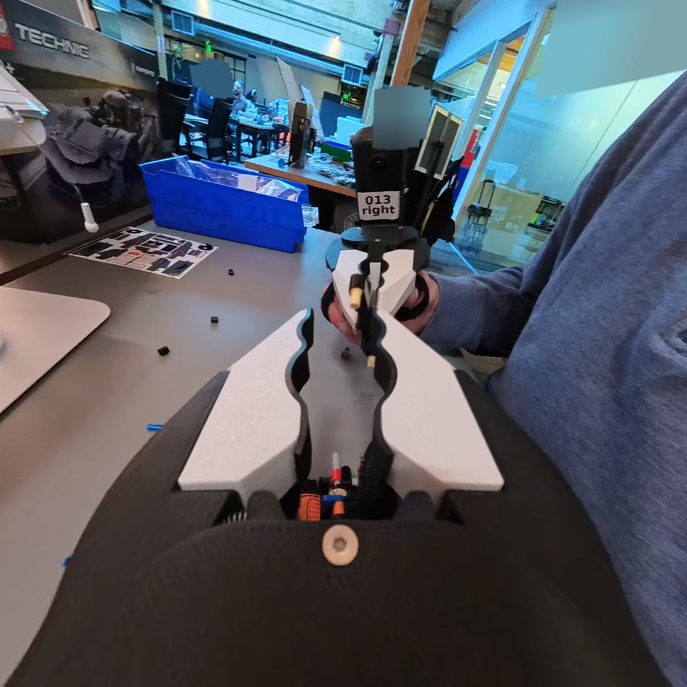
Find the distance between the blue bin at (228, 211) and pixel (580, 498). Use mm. Straight line: 626 millimetres.
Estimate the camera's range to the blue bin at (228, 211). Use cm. 54.8 centimetres, roughly.
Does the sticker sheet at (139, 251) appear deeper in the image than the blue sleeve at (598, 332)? Yes
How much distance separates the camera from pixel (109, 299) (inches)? 13.9 inches.
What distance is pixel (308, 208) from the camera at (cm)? 64.8 centimetres from the camera.
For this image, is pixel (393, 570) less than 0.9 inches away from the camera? No
